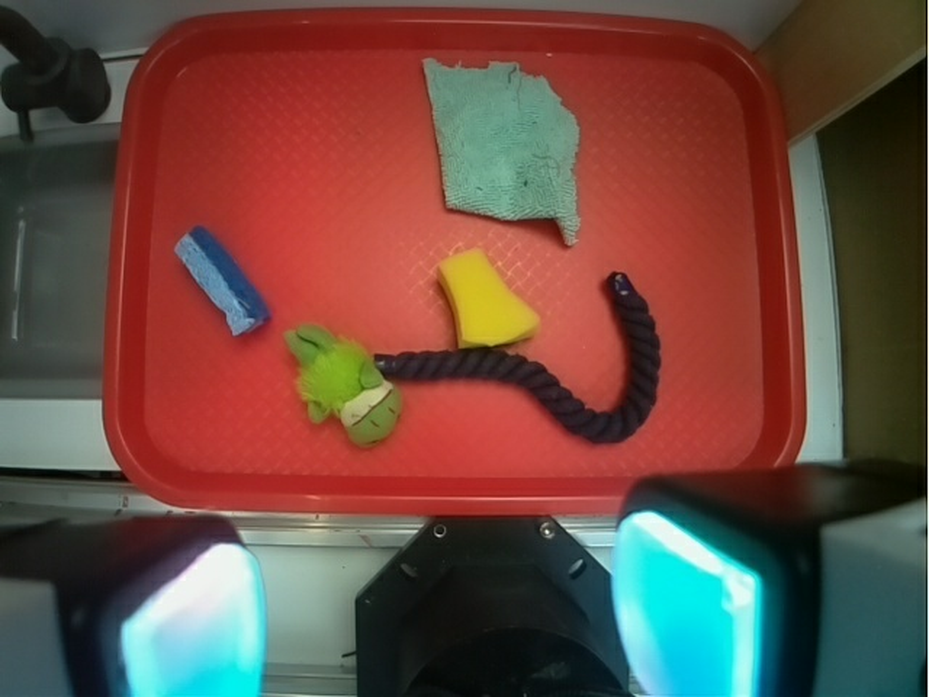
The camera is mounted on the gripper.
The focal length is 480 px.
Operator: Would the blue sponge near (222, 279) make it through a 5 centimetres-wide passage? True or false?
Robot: true
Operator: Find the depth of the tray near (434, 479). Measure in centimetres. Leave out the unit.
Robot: 26.5
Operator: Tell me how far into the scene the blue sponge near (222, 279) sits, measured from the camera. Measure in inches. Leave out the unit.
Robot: 9.9
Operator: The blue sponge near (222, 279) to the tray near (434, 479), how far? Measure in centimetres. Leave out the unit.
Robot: 15.7
